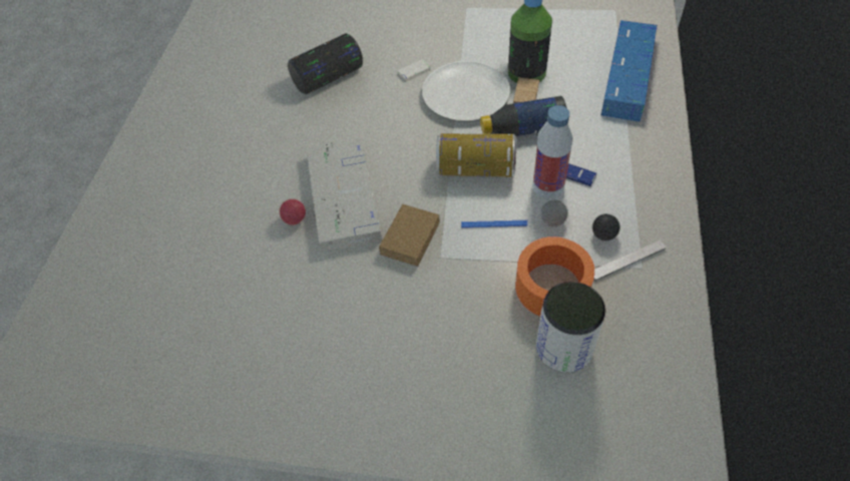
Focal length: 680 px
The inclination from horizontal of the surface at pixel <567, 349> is 90°.
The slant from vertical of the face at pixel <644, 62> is 90°.
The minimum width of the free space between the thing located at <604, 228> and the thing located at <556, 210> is 0.04 m.
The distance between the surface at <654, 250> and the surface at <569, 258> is 0.13 m.
